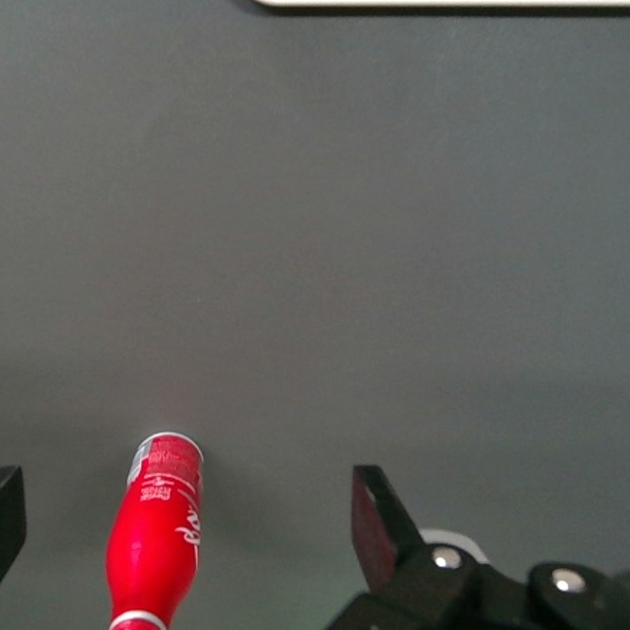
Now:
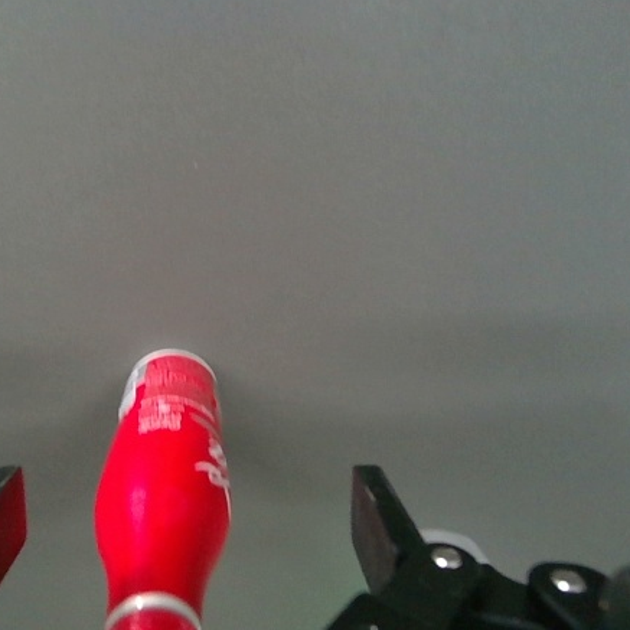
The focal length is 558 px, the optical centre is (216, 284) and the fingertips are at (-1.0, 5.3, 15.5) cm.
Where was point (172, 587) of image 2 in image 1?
[151, 609]
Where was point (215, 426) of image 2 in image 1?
[195, 497]
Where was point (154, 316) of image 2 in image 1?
[160, 404]
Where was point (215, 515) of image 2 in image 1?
[186, 563]
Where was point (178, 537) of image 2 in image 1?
[159, 576]
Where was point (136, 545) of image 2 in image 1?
[131, 579]
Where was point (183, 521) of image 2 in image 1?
[163, 566]
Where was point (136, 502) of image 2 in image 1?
[134, 550]
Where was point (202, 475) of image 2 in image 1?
[180, 534]
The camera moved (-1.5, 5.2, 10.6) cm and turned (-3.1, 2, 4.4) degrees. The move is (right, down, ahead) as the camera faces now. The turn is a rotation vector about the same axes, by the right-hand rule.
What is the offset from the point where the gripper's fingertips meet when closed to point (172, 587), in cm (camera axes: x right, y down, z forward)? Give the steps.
Same point in image 1: (151, 609)
Lens distortion: small, but the parallax is too slight for a reliable depth
Estimated depth ≈ 16.0 cm
Right of the camera = (x − centre x) × depth / focal length = (172 − 216) × 16.0 / 558 = -1.3 cm
Down from the camera = (y − centre y) × depth / focal length = (587 − 284) × 16.0 / 558 = 8.7 cm
Offset = (right, down, depth) − fingertips = (-1.3, 8.7, 16.0) − (-1.0, 5.3, 15.5) = (-0.3, 3.4, 0.5) cm
Between the fingers? no
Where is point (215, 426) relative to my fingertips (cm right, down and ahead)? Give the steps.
Same point in image 1: (195, 497)
Lens distortion: small, but the parallax is too slight for a reliable depth
Estimated depth ≈ 24.1 cm
Right of the camera = (x − centre x) × depth / focal length = (215 − 216) × 24.1 / 558 = 0.0 cm
Down from the camera = (y − centre y) × depth / focal length = (426 − 284) × 24.1 / 558 = 6.1 cm
Offset = (right, down, depth) − fingertips = (0.0, 6.1, 24.1) − (-1.0, 5.3, 15.5) = (1.0, 0.8, 8.6) cm
Between the fingers? no
